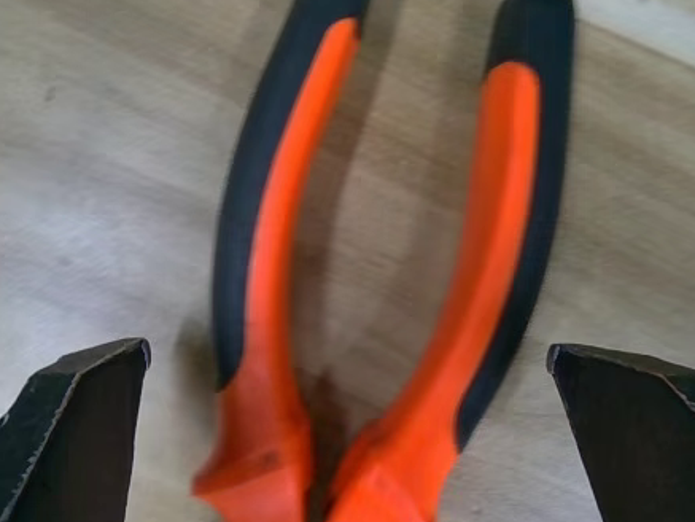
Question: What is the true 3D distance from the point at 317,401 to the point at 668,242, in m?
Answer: 0.074 metres

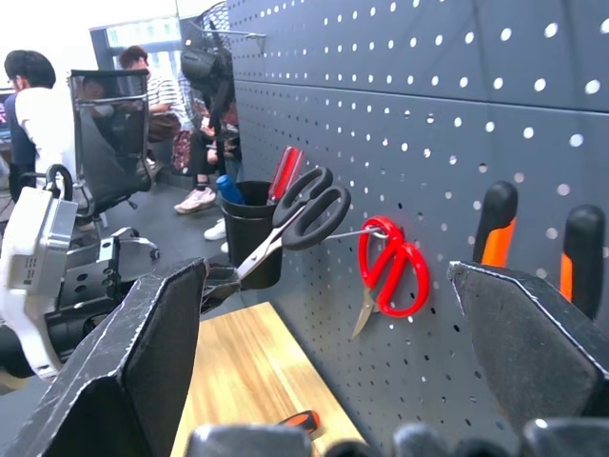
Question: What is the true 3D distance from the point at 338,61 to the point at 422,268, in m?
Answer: 0.207 metres

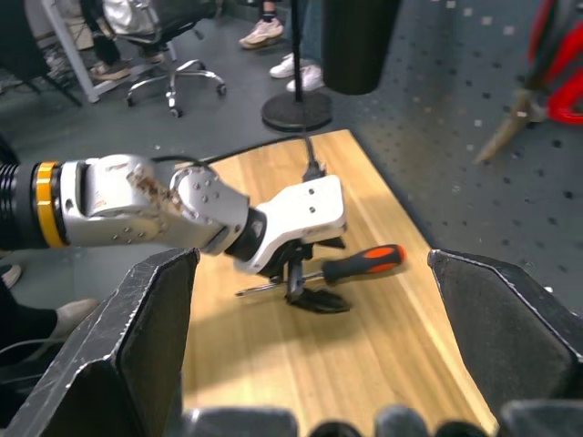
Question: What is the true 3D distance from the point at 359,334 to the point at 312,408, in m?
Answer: 0.079 metres

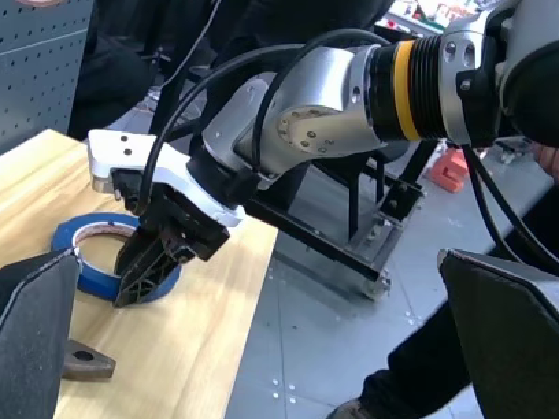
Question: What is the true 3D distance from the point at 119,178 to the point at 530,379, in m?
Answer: 0.302 metres

